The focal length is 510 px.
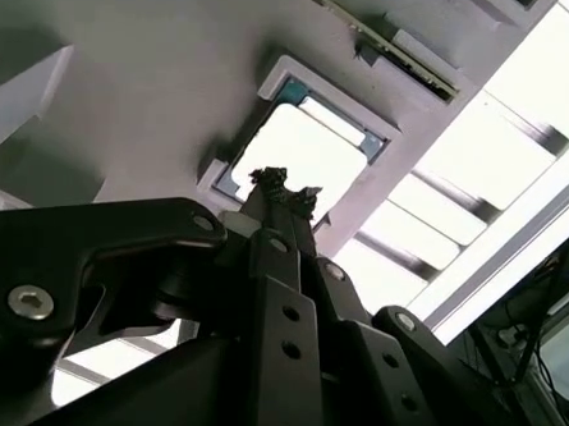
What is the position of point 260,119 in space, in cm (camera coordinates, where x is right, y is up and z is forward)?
(-1.0, 3.8, 20.8)

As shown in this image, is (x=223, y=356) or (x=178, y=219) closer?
(x=223, y=356)

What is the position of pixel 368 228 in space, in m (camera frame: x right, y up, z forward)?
(0.039, -0.008, 0.245)

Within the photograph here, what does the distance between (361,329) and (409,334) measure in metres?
0.02

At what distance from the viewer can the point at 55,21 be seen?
0.18 m

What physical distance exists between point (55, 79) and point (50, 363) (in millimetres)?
153

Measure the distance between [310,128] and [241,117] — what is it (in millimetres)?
30

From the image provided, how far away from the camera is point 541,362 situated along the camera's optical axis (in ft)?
3.78

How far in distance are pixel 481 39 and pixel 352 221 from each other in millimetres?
88

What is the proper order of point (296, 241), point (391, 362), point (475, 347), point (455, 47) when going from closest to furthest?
point (391, 362) → point (296, 241) → point (455, 47) → point (475, 347)

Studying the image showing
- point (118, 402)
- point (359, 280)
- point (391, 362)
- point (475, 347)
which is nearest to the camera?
point (118, 402)

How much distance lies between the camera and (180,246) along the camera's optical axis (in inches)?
4.10

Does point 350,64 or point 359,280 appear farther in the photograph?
point 359,280

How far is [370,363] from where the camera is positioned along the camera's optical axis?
90 millimetres

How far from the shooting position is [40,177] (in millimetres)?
194

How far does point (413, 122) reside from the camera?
8.35 inches

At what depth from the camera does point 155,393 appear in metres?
0.07

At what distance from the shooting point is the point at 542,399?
1075mm

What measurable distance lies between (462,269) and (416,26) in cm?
12.2

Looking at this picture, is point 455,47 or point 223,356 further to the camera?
point 455,47

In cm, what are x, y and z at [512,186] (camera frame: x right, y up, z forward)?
(10.1, 1.2, 23.8)

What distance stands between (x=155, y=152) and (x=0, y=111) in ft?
0.23

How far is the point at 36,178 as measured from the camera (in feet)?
0.63
